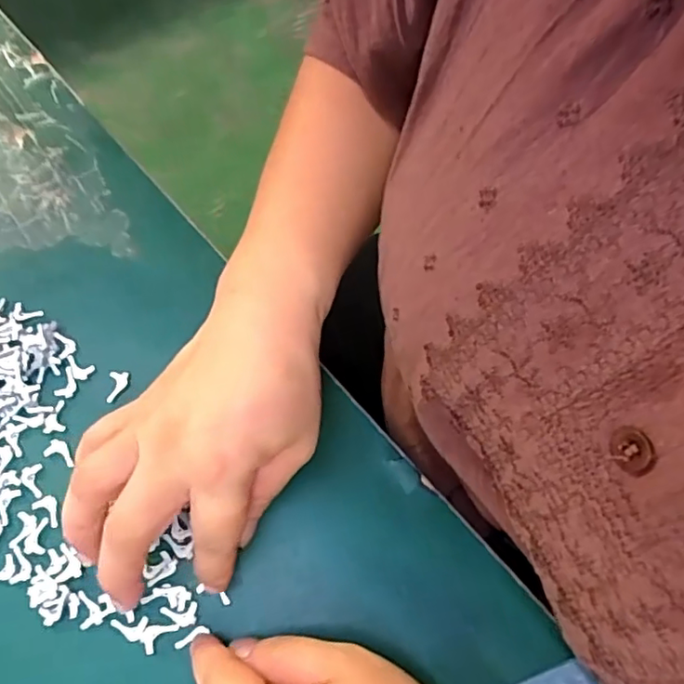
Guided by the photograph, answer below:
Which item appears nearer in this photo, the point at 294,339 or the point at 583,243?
the point at 583,243

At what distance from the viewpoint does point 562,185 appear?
0.178 metres

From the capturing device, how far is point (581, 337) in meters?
0.180

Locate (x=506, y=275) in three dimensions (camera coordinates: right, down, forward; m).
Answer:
(0.055, -0.022, 0.191)

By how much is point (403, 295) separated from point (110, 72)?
1338 millimetres

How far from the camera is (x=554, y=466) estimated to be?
0.190m

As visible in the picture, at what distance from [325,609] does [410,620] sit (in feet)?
0.132

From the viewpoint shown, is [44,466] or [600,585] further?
[44,466]

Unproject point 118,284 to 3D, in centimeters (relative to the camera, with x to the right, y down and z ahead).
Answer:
(-12.8, -3.3, 33.0)

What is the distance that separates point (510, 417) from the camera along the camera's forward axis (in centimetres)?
19.9

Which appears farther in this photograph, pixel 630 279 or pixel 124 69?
pixel 124 69

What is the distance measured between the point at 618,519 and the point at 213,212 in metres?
1.098

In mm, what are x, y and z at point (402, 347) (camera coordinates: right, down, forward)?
(26, 2, 247)

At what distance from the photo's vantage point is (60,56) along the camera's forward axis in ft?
4.470

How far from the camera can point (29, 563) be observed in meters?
0.272

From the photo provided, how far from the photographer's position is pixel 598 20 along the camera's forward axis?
6.43 inches

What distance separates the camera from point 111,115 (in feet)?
4.069

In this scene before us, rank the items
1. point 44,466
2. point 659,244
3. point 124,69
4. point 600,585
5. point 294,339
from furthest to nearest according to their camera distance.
point 124,69 → point 44,466 → point 294,339 → point 600,585 → point 659,244

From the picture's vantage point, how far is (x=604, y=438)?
17.9cm

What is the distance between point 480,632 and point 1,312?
29.9 cm

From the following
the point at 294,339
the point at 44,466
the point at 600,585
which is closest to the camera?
the point at 600,585

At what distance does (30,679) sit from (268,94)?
130.0 cm

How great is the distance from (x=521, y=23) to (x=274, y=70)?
4.340ft
